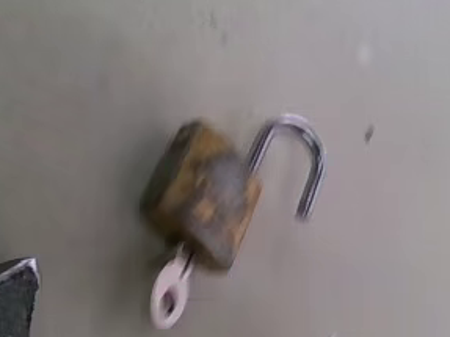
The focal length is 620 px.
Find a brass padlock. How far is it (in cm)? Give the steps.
Pixel: (201, 195)
Edges: (169, 145), (242, 237)
Size in the image = √((242 − 169)² + (237 − 145)²) = 117 px
Actual size ≈ 2.4 cm
Depth = focal length × actual size ÷ size in the image = 620 × 2.4 ÷ 117 = 12.7 cm
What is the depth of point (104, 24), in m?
0.124
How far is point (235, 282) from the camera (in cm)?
14.3
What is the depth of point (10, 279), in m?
0.087
